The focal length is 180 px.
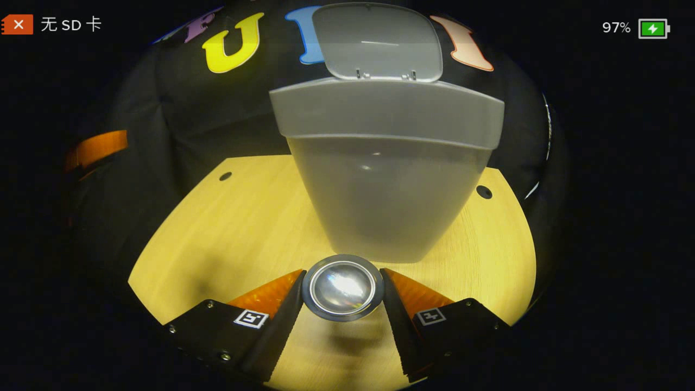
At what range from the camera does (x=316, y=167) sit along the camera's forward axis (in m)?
0.16

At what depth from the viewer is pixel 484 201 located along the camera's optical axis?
1.183ft

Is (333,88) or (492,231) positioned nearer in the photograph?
(333,88)

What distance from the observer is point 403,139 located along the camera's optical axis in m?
0.12

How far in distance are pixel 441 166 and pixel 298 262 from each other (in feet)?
0.94

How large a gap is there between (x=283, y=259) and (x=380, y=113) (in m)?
0.31

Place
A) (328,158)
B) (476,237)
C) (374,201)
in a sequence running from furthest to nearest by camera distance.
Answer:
(476,237) → (374,201) → (328,158)

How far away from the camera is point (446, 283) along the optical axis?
0.23 meters

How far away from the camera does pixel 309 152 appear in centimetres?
14.8

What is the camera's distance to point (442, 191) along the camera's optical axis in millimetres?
151

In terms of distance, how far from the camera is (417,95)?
0.09 meters

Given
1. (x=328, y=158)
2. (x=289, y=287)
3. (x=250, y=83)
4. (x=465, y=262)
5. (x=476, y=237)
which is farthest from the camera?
(x=250, y=83)

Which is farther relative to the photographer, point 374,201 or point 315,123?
point 374,201

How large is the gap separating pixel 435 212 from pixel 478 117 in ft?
0.40

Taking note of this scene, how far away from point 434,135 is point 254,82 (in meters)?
0.60

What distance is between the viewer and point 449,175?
134 mm

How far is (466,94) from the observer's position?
7.5 centimetres

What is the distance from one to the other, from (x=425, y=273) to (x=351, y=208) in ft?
0.64

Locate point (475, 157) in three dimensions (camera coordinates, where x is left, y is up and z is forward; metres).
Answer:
(-0.110, 0.041, 0.113)

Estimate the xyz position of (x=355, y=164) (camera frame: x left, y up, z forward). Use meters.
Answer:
(-0.009, 0.035, 0.148)

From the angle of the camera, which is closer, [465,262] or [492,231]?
[465,262]

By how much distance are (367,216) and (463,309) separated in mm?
158

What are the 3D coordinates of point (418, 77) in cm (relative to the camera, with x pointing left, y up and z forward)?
(-11.7, 22.3, 19.6)
